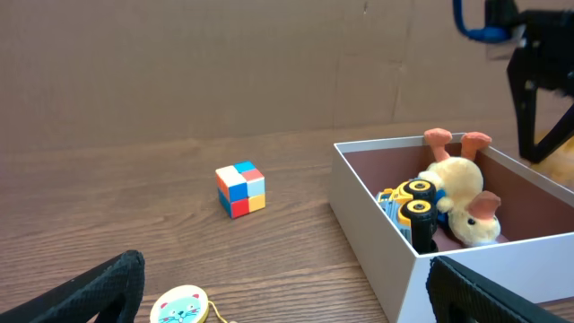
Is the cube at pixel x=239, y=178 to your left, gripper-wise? yes
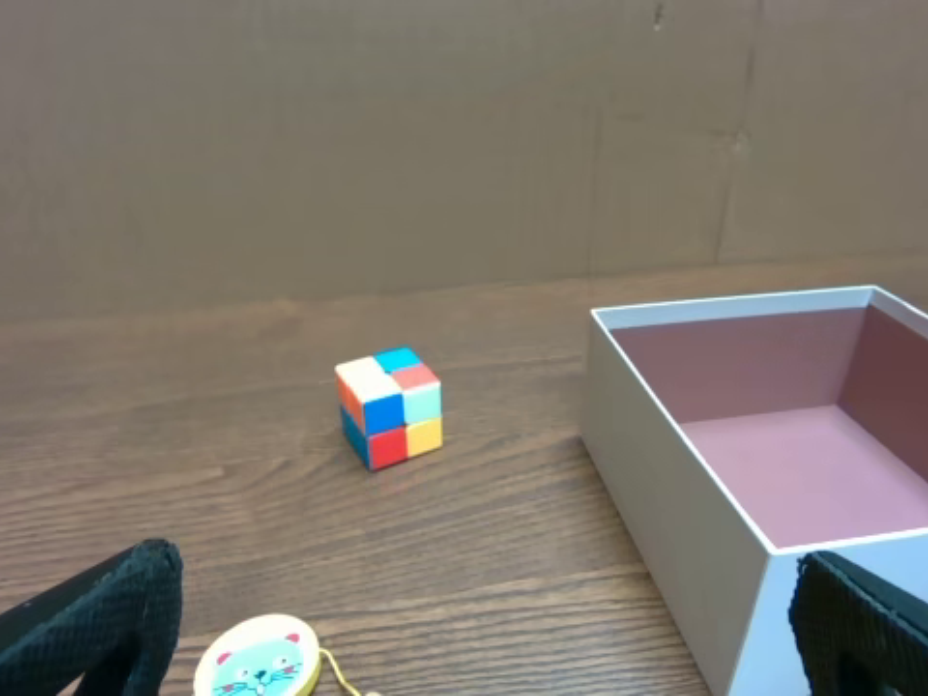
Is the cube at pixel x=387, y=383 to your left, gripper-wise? yes
